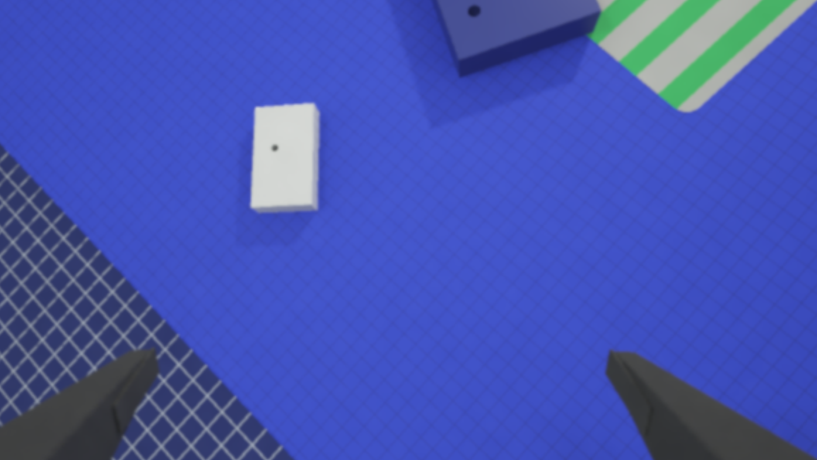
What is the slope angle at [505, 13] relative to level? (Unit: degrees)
0 degrees
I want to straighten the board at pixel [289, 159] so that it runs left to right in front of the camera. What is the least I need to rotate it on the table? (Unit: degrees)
89 degrees
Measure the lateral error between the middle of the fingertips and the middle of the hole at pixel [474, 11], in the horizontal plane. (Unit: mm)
225 mm
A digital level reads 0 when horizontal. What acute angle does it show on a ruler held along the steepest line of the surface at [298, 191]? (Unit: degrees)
0 degrees
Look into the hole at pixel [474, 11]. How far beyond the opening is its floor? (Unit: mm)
8 mm
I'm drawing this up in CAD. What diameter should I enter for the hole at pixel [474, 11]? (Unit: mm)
9 mm
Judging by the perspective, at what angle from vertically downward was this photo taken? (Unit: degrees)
14 degrees
